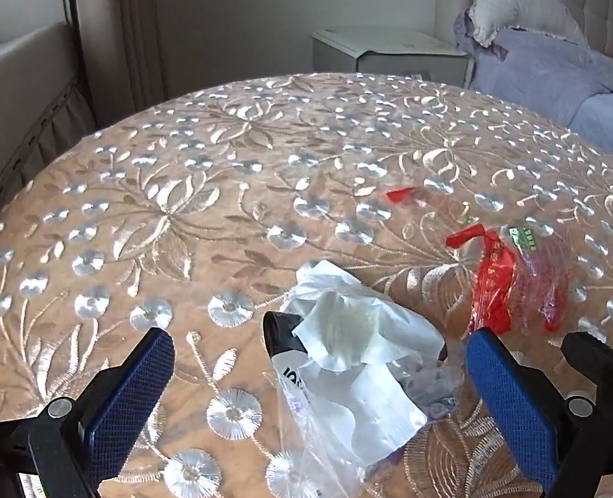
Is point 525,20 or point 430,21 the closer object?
point 525,20

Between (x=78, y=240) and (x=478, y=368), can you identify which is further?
(x=78, y=240)

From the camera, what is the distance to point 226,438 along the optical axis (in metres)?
0.139

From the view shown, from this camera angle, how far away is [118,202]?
9.96 inches

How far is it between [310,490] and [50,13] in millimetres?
950

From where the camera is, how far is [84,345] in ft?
0.546

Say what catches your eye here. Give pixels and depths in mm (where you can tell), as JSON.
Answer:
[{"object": "clear plastic bag", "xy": [357, 371]}, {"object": "small red scrap", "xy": [401, 196], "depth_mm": 262}, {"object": "white nightstand", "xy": [386, 48], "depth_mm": 979}, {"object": "embroidered round table", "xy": [199, 206], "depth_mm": 250}]

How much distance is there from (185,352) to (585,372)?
17.5cm

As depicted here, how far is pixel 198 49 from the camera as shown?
107.6cm

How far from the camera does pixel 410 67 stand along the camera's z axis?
39.80 inches

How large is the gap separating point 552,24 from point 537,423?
5.550ft

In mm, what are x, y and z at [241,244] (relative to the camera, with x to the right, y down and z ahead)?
(-40, -2, 223)

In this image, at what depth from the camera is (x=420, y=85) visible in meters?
0.451

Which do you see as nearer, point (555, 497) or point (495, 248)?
point (555, 497)

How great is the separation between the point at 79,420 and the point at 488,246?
19.5 centimetres

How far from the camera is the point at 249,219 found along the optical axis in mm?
241

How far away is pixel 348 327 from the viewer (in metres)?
0.121

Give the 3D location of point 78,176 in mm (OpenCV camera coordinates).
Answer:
(-211, -64, 281)
